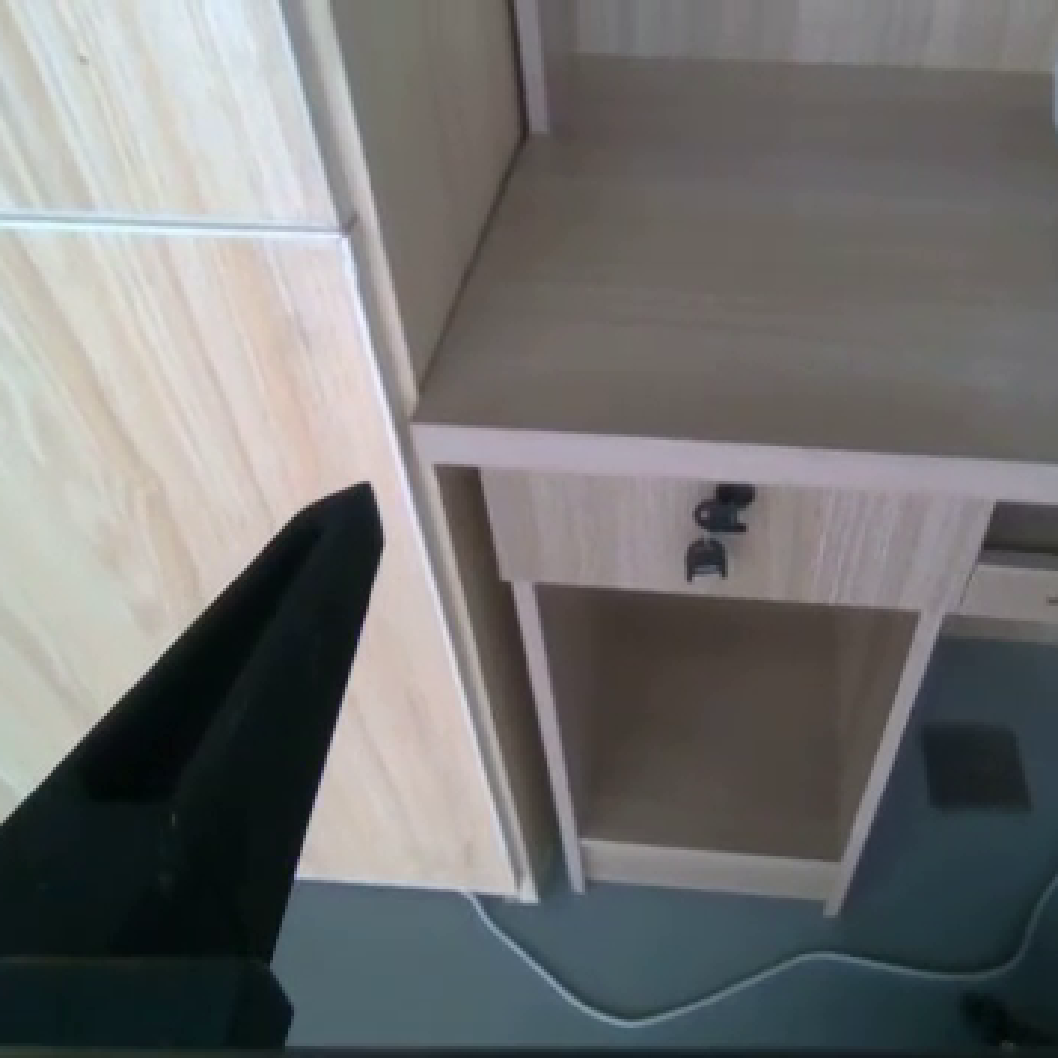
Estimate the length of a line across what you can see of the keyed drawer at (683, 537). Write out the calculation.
Actual size ~ 28.1 cm
Edge pixels: (494, 526), (975, 556)
Size in the image = sqrt((975 - 494)**2 + (556 - 526)**2) = 482 px
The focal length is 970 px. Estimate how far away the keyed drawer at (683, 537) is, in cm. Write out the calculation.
Depth = focal length * actual size / size in the image = 970 * 28.1 / 482 = 56.5 cm
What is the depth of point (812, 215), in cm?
63.4
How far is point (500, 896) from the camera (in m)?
1.053
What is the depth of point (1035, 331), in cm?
55.7
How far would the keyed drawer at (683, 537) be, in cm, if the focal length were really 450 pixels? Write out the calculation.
Depth = focal length * actual size / size in the image = 450 * 28.1 / 482 = 26.2 cm
